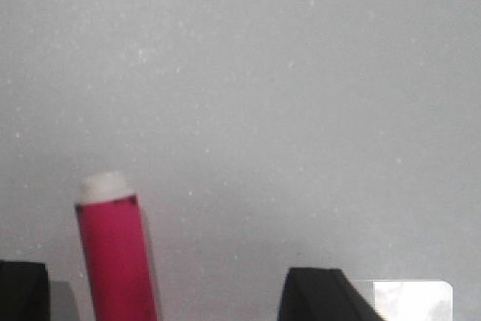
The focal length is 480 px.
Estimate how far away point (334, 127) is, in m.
0.12
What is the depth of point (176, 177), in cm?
12.6
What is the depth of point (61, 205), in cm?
12.7
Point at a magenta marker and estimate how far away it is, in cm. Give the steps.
Pixel: (108, 212)
Edge pixels: (96, 318), (155, 307)
Span in the image = √((155 - 96)² + (318 - 307)²) = 60 px
True span ≈ 1.5 cm
Depth = focal length × true span / span in the image = 480 × 1.5 / 60 = 12.0 cm
